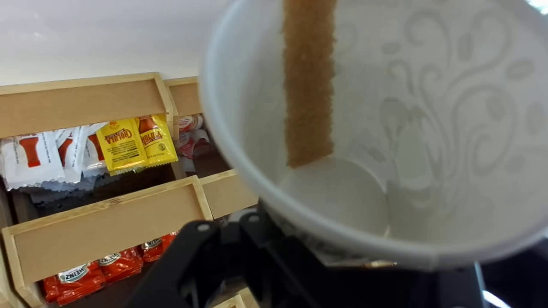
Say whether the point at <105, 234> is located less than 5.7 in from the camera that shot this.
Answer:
No
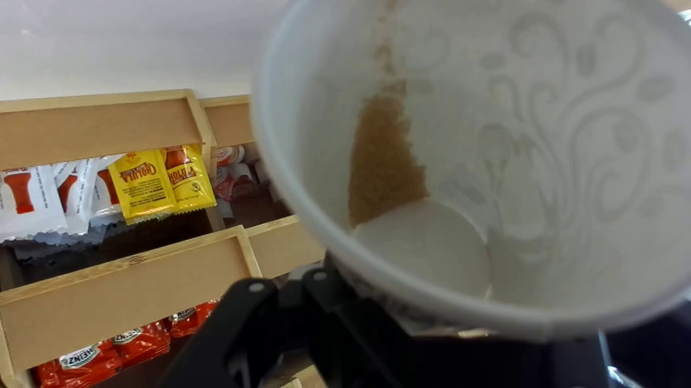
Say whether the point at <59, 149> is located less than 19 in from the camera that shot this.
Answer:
Yes
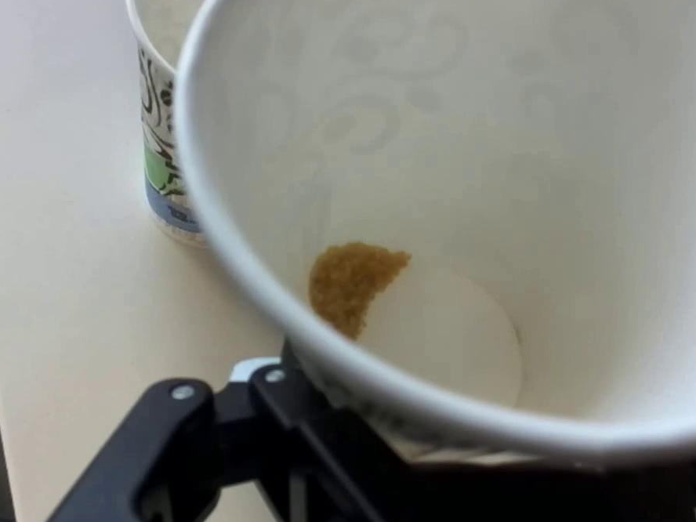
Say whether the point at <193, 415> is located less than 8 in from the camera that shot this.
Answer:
Yes
